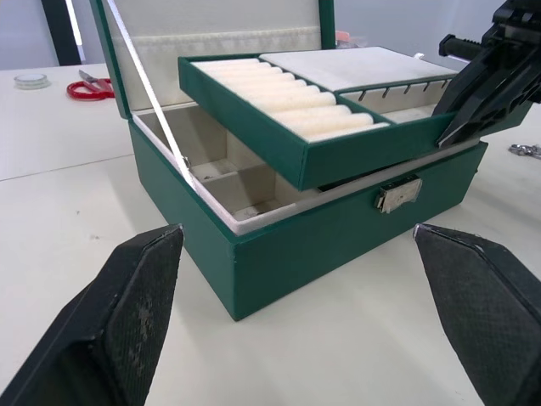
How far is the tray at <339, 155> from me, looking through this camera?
15.5 centimeters.

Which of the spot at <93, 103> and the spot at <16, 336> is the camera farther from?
The spot at <93, 103>.

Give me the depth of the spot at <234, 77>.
22.4 centimeters.

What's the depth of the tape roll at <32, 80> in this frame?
48.8 centimeters.

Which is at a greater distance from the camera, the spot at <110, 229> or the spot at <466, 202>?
The spot at <466, 202>.

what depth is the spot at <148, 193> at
27.6 centimeters.

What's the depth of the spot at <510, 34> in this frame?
18.6 centimeters.

